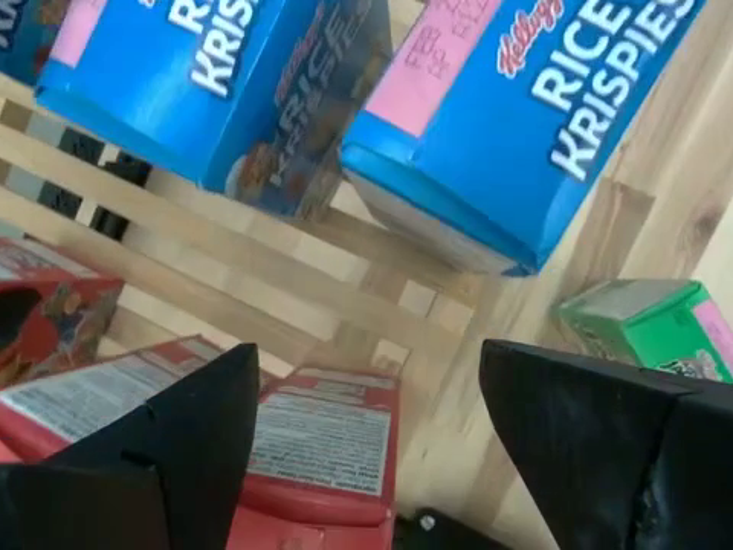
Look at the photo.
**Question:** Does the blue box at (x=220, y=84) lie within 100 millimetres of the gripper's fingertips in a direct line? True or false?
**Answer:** True

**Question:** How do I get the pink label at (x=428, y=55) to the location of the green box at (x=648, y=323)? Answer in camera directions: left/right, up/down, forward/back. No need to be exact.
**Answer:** Right by 144 millimetres, down by 59 millimetres, forward by 161 millimetres

